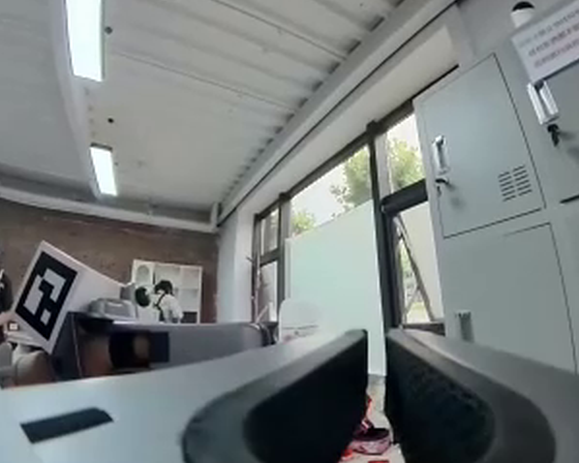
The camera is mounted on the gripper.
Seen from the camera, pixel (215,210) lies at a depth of 4.83 m.
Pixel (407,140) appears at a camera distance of 1.84 m.
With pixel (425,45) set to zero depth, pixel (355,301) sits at 0.92 m.
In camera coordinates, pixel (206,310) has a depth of 4.60 m.
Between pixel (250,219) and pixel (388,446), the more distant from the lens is pixel (250,219).
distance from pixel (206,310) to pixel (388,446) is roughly 3.62 m
